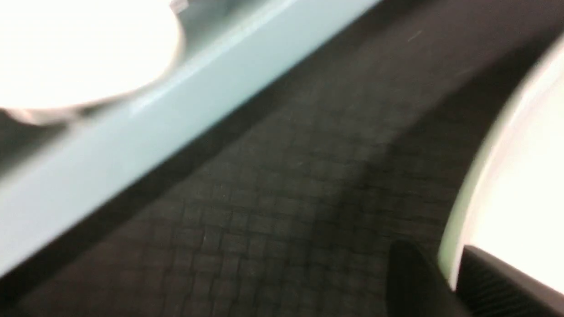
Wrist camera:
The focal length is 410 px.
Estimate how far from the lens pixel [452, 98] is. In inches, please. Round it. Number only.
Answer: 8
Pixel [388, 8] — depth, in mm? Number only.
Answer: 188
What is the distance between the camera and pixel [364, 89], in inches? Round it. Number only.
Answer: 7
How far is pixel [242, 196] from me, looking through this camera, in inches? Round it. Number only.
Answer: 7
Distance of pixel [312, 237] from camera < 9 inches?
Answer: Yes.
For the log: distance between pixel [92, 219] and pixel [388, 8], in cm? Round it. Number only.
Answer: 16
